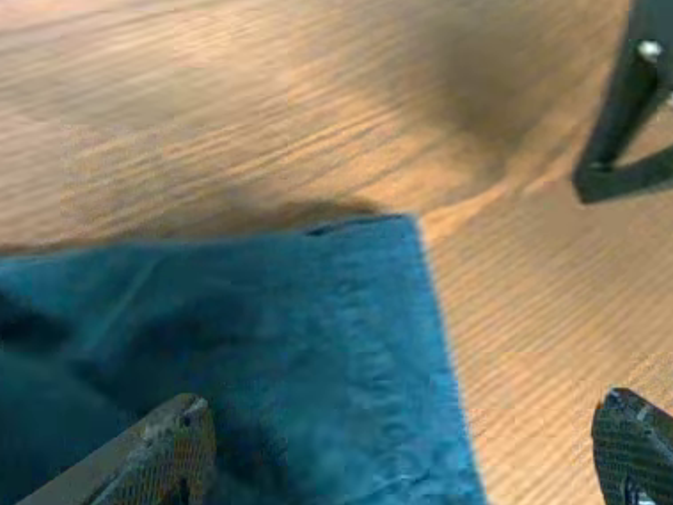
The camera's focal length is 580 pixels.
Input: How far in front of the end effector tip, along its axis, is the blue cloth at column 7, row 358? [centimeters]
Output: 9.2 centimeters
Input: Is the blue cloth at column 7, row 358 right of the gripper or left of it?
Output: left
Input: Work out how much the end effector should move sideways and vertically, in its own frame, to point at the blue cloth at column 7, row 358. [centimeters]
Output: left 14.3 centimeters, down 6.4 centimeters
